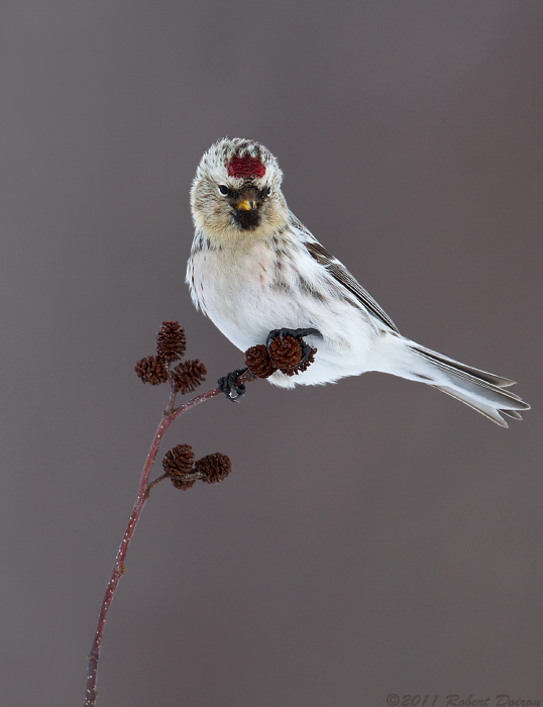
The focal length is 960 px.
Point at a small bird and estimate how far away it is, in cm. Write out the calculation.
Location: (302, 287)
Edges: (193, 202), (505, 426)
Apparent size = √((505 − 193)² + (426 − 202)²) = 384 px
Physical size ≈ 11.5 cm
Distance from the camera = focal length × physical size ÷ apparent size = 960 × 11.5 ÷ 384 = 28.8 cm
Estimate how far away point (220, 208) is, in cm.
28.2
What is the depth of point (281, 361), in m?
0.25
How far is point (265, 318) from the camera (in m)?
0.28
